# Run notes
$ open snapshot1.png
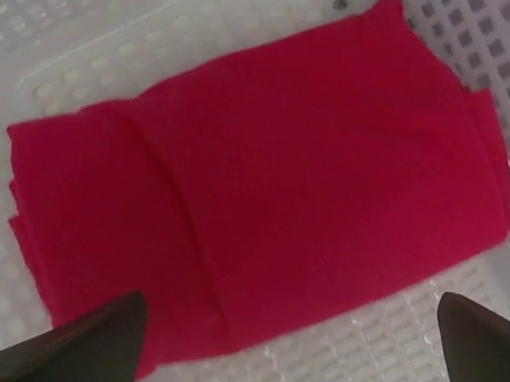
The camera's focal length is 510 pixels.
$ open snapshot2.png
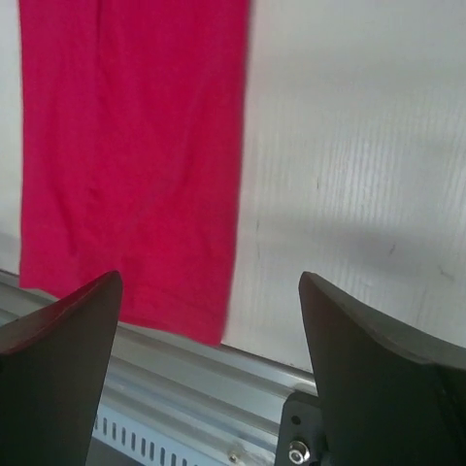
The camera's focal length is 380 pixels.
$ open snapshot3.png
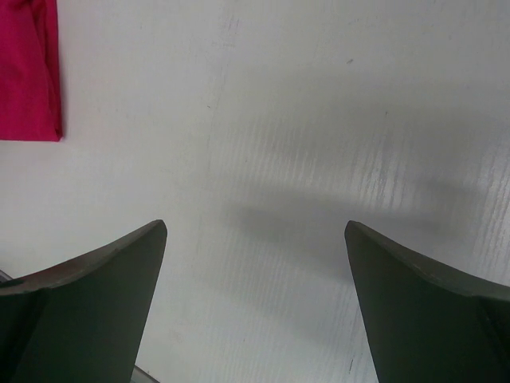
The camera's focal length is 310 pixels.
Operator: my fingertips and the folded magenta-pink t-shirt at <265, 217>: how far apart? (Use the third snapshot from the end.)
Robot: about 0.07 m
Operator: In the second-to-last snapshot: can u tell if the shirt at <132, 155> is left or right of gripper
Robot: left
